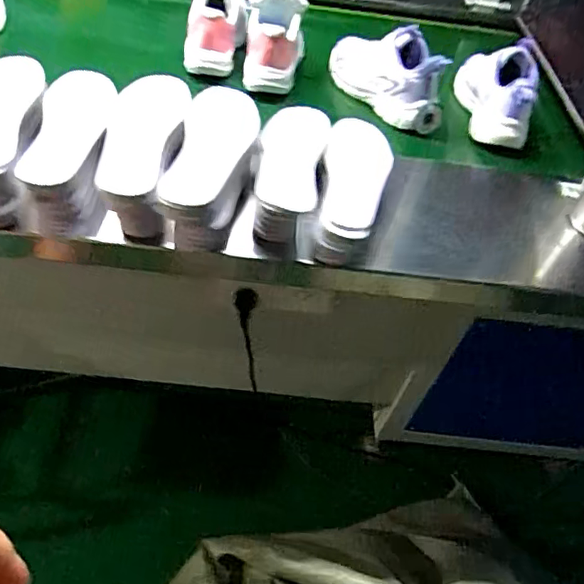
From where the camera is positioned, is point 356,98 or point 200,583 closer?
point 200,583

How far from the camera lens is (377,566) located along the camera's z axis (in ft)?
2.599

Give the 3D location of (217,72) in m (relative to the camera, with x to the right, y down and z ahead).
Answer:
(-0.118, -0.342, 0.862)

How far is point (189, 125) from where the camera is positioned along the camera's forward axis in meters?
0.656

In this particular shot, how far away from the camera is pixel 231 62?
2.856 ft

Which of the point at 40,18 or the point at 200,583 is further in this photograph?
the point at 40,18

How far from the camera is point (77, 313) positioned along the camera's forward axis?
0.890 m

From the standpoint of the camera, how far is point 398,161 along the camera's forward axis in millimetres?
775

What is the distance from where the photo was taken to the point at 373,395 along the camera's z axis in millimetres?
1074

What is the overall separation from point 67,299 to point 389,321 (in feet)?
1.730

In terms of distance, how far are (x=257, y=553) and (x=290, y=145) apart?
0.568 m

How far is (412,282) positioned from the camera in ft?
2.058

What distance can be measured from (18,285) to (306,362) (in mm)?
508

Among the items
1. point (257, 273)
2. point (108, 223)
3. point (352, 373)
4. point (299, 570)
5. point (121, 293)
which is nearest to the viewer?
point (108, 223)

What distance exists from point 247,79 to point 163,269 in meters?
0.407

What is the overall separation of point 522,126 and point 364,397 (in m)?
0.549

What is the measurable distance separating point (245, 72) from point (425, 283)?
46.8 centimetres

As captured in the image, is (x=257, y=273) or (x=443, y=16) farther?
(x=443, y=16)

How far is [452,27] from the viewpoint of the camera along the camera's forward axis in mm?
1093

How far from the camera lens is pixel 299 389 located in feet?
3.459

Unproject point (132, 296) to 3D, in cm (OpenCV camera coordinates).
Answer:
(-25.5, 0.8, 84.4)

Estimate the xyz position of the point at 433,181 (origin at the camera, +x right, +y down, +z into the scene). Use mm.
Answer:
(191, -149, 762)

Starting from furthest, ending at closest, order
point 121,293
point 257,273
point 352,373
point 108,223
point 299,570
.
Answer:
point 352,373
point 121,293
point 299,570
point 257,273
point 108,223
